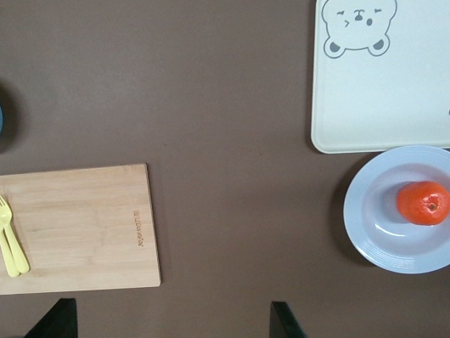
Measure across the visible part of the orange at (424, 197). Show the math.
Actual span ≈ 7.1 cm
Edge pixels: (424, 181), (424, 224)
Span in pixels = 224 - 181 = 43 px
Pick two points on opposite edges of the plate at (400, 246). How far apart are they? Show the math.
Actual span ≈ 23.3 cm
Edge pixels: (403, 147), (403, 273)
Span in pixels = 273 - 147 = 126 px
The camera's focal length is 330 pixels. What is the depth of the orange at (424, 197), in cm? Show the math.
Depth = focal length * actual span / span in pixels = 330 * 7.1 / 43 = 54.5 cm
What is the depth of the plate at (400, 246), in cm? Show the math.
Depth = focal length * actual span / span in pixels = 330 * 23.3 / 126 = 61.0 cm
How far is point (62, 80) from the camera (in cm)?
55.4
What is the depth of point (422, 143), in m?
0.565
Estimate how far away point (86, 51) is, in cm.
54.1
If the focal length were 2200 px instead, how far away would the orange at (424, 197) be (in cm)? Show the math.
Depth = focal length * actual span / span in pixels = 2200 * 7.1 / 43 = 363.3 cm
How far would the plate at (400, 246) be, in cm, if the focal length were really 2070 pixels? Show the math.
Depth = focal length * actual span / span in pixels = 2070 * 23.3 / 126 = 382.8 cm
